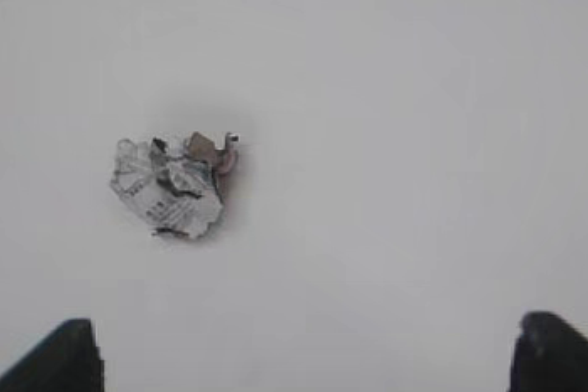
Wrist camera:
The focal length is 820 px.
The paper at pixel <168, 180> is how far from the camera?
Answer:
Approx. 31.2 cm
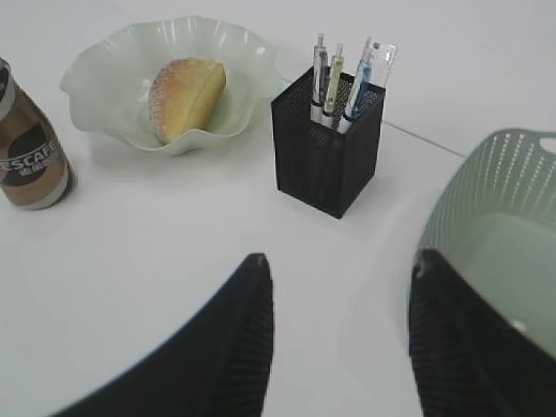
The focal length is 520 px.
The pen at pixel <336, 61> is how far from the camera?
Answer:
Approx. 45.5 cm
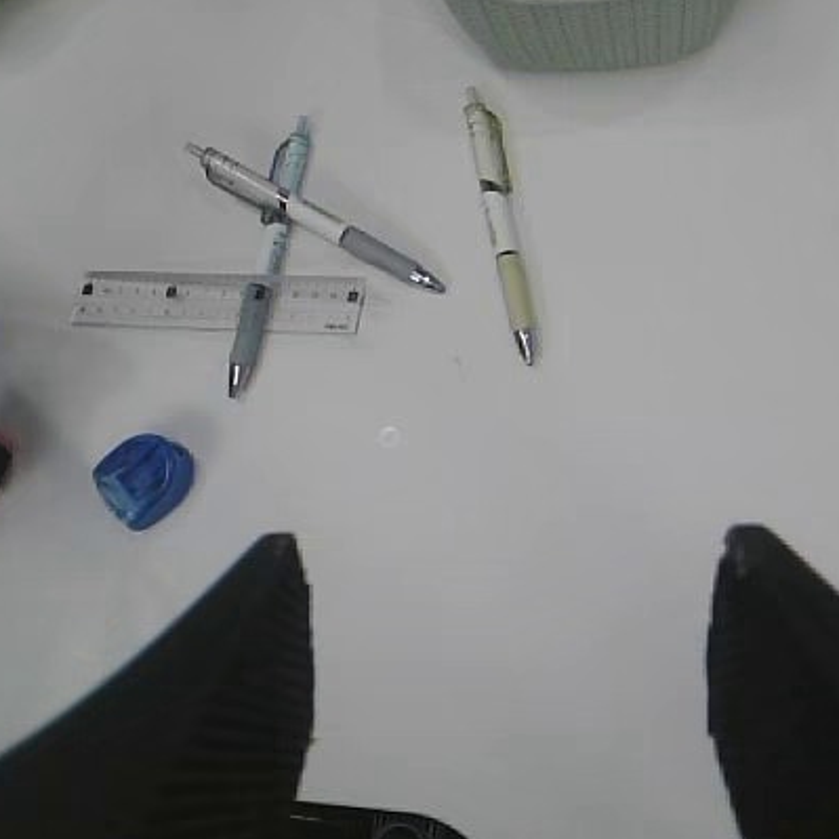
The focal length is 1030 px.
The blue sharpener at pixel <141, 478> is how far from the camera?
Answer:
Approx. 47.8 cm
